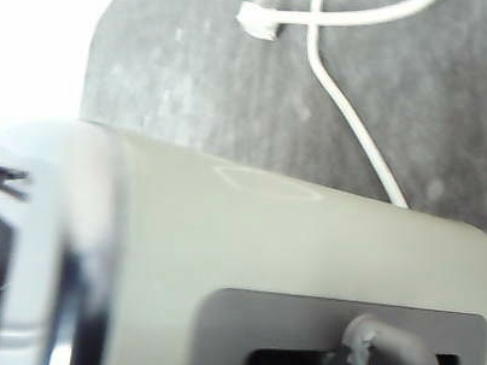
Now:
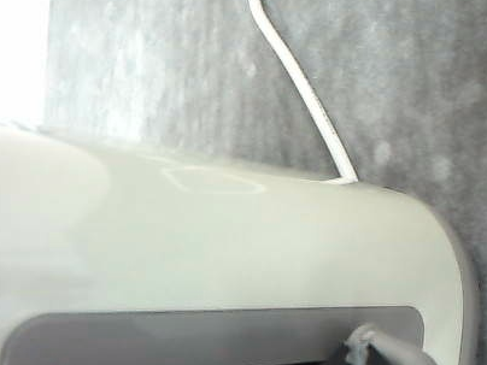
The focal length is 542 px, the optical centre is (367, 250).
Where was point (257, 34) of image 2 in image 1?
[313, 83]
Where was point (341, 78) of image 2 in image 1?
[397, 124]
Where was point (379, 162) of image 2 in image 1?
[431, 197]
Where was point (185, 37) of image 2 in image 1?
[237, 83]
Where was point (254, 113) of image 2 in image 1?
[306, 152]
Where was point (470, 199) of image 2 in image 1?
out of view
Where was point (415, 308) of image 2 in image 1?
[485, 316]
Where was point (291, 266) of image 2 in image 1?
[395, 268]
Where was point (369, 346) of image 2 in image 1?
on the gripper
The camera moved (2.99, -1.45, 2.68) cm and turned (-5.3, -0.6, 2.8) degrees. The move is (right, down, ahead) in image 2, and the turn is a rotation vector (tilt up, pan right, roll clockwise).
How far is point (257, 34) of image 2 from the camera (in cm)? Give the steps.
Same point in image 1: (313, 83)
Lens distortion: small
Corrected for the turn = (313, 83) rotated by (5.3, 0.6, -2.8) degrees = (307, 29)
Parallax in x = 307 - 257 = 50 px
Pixels from centre = 307 - 367 = -60 px
Depth = (focal length × move right - pixels from centre × move ahead) / parallax = (542 × 2.99 - (-60) × 2.68) / 50 = (1620.58 - (-160.8)) / 50 = 1781.38 / 50 = 35.6 cm
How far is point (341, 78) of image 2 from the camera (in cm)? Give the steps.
Same point in image 1: (397, 124)
Lens distortion: small
Corrected for the turn = (397, 124) rotated by (5.3, 0.6, -2.8) degrees = (396, 68)
Parallax in x = 396 - 341 = 55 px
Pixels from centre = 396 - 367 = 29 px
Depth = (focal length × move right - pixels from centre × move ahead) / parallax = (542 × 2.99 - 29 × 2.68) / 55 = (1620.58 - 77.72) / 55 = 1542.86 / 55 = 28.1 cm
